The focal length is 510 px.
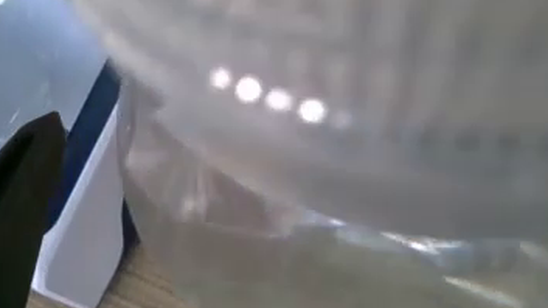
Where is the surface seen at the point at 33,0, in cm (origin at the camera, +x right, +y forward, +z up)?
(-8.1, 16.1, 5.1)

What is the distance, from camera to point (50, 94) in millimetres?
150

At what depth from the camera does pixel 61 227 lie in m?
0.143

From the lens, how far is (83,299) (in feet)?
0.567

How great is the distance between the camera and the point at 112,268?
0.606 ft

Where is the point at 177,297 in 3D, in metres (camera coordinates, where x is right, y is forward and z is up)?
(-0.038, 0.195, -0.056)

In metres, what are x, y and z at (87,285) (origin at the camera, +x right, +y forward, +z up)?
(-0.065, 0.171, -0.046)

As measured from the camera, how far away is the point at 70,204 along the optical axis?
0.143 m

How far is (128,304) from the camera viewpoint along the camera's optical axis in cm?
19.4

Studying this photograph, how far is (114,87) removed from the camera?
14.9 centimetres

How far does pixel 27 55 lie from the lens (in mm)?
156

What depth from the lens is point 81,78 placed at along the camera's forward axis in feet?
0.490
